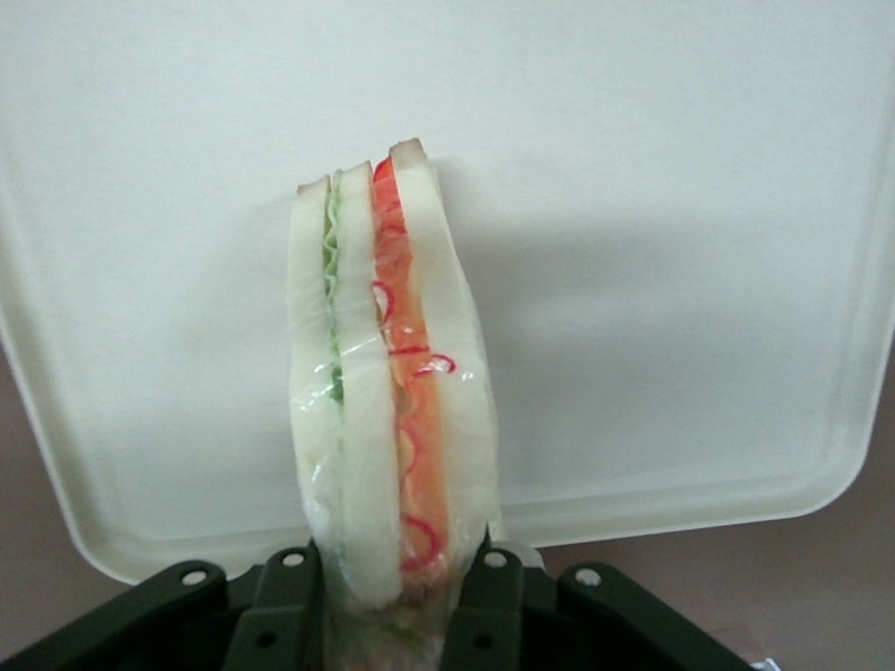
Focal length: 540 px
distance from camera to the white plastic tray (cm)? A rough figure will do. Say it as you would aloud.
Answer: twenty-three centimetres
